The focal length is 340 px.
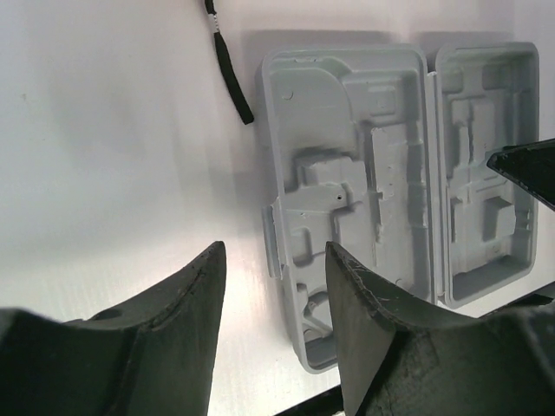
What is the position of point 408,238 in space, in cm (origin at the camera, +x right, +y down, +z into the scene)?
(10.2, 2.4, 26.9)

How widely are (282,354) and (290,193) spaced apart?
0.11 meters

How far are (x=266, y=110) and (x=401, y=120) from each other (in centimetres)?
11.0

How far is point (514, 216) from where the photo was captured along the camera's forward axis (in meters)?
0.30

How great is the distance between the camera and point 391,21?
0.24 meters

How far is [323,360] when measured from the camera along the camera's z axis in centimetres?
23.3

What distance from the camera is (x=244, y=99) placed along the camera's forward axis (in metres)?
0.20

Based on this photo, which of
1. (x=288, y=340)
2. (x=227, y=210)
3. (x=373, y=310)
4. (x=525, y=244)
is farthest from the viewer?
(x=525, y=244)

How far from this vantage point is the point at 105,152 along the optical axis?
172mm

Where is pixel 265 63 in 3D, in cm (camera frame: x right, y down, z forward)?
(-0.8, -8.5, 19.7)

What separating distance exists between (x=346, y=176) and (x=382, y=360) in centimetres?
17.3

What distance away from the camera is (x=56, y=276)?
17.0cm

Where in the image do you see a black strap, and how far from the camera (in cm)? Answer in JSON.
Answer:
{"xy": [228, 69], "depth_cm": 19.2}

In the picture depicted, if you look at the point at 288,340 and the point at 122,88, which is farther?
the point at 288,340

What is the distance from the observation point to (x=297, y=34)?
0.21 m

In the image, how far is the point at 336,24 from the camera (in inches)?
8.65

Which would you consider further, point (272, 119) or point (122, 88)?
point (272, 119)

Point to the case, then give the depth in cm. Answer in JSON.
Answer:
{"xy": [347, 172], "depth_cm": 22.9}

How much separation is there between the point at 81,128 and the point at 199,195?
0.07 m
